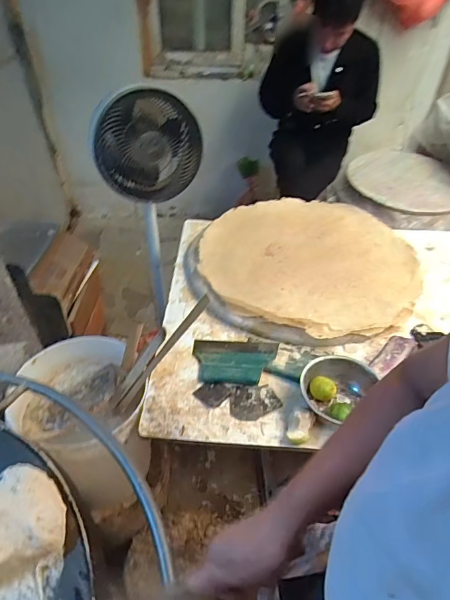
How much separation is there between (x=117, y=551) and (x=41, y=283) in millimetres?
814

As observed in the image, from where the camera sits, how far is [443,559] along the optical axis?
22.3 cm

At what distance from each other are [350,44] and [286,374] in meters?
1.417

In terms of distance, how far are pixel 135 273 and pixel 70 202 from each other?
0.673 metres

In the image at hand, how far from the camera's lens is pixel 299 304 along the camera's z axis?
1.011 m

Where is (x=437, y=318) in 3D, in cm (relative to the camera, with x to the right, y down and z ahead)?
(54.1, 4.7, 104.2)

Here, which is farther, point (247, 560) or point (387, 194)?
point (387, 194)

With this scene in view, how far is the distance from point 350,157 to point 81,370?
1.746 meters

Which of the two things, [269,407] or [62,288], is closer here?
[269,407]

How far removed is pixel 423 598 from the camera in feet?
0.734

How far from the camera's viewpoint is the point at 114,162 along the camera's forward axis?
1054mm

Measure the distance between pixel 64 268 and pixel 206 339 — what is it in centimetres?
66.4

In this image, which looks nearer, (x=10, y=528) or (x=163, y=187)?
(x=10, y=528)

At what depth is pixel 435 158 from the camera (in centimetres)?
230.1

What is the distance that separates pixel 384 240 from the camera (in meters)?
1.248

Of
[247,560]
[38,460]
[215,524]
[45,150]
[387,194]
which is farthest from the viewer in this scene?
[45,150]

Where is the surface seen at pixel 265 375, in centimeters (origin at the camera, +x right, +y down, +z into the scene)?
(8.8, 16.3, 88.3)

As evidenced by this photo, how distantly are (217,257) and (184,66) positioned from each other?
1.465 m

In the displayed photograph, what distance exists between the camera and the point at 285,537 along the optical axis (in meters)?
0.402

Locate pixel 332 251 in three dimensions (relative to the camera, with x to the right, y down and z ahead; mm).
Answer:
(314, -143, 1198)

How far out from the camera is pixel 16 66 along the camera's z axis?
180.2 centimetres

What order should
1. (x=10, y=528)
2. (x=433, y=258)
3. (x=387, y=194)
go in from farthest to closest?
(x=387, y=194) → (x=433, y=258) → (x=10, y=528)

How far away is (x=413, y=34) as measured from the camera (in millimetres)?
1803
